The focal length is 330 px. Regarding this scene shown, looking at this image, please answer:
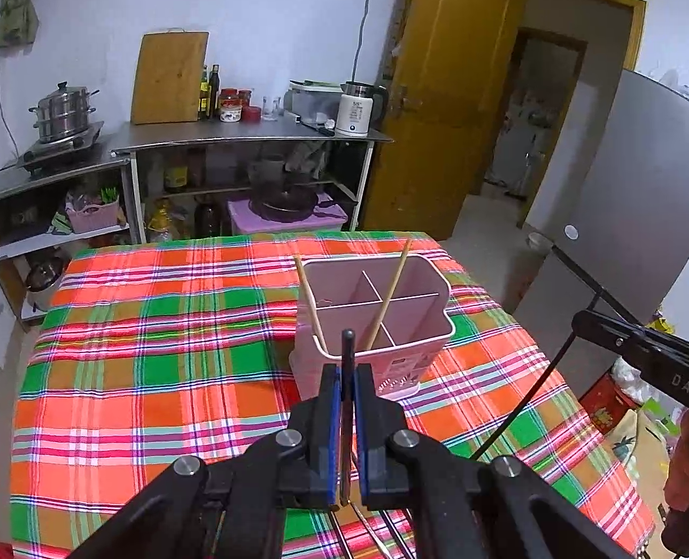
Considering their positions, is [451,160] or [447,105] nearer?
[447,105]

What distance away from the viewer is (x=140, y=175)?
1.21m

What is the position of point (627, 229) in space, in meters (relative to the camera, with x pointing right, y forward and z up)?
(0.943, 0.782, 0.175)

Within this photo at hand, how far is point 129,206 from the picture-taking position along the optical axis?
1.02 m

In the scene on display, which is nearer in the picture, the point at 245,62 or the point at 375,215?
the point at 245,62

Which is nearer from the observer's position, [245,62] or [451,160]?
[245,62]

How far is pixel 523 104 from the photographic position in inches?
117.10

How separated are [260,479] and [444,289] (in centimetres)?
30.4

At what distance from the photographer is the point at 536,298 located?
3.856 ft

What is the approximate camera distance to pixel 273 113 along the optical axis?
1.48 metres

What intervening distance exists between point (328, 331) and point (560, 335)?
1.16 m

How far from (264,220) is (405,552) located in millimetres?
1375

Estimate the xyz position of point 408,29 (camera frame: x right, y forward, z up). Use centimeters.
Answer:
(29.1, 118.9, 117.9)

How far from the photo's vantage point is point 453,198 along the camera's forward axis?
207.7 cm

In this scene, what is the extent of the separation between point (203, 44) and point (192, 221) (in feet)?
3.00

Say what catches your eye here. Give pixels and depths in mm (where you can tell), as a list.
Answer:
- white kettle [356,114]: 1268 mm
- grey fridge [636,204]
- black chopstick [348,343]: 116 mm
- steel counter [257,133]: 1179 mm

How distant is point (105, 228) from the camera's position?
1.00m

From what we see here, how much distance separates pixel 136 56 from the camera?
3.268ft
